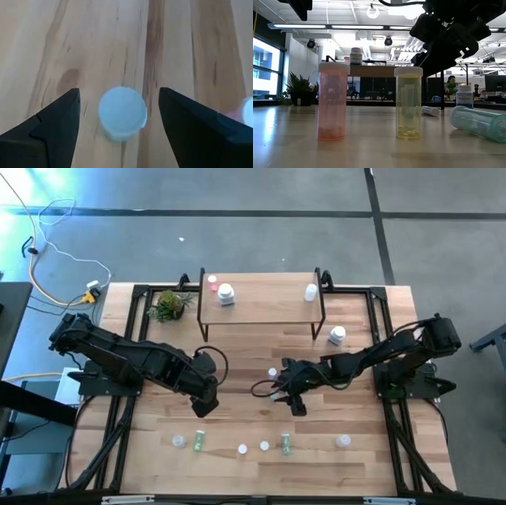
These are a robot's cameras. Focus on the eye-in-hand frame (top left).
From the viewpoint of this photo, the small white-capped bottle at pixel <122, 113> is 11.3 cm away.
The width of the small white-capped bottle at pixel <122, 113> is 2.7 cm.
